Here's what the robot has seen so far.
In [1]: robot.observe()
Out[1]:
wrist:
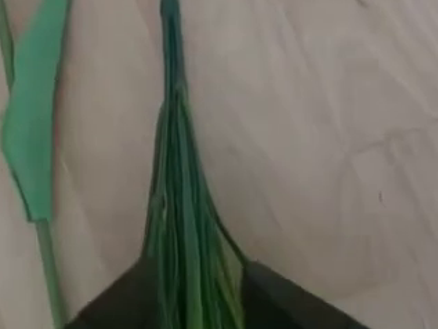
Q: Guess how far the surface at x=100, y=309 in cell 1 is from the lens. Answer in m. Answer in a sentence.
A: The surface at x=100, y=309 in cell 1 is at a depth of 0.072 metres.
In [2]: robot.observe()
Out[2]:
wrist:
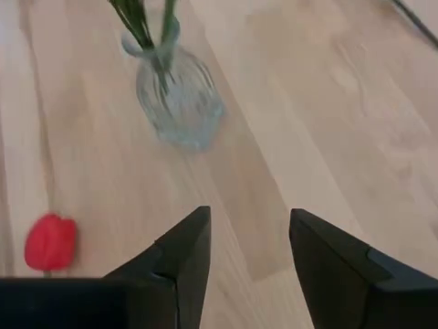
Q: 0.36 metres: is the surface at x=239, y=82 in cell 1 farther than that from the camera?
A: No
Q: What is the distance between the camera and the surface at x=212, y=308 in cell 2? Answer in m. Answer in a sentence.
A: The camera sees the surface at x=212, y=308 in cell 2 at a depth of 0.221 metres.
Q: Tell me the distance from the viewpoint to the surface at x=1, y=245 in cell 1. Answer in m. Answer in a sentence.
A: The distance between the camera and the surface at x=1, y=245 in cell 1 comes out to 0.159 metres.
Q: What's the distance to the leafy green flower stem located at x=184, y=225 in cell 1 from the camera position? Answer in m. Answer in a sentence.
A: The scene depth at the leafy green flower stem located at x=184, y=225 in cell 1 is 0.151 metres.
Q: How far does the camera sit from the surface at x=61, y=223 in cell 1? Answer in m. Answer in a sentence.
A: The estimated depth of the surface at x=61, y=223 in cell 1 from the camera is 0.159 metres.
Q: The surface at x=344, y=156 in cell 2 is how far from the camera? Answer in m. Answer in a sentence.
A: Measured from the camera, the surface at x=344, y=156 in cell 2 is 0.249 metres away.
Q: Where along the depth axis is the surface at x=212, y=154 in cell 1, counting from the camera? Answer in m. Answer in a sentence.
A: Measured from the camera, the surface at x=212, y=154 in cell 1 is 0.159 metres away.
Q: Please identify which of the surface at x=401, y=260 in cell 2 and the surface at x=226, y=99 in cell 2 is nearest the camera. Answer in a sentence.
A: Out of the surface at x=401, y=260 in cell 2 and the surface at x=226, y=99 in cell 2, closest to the camera is the surface at x=401, y=260 in cell 2.
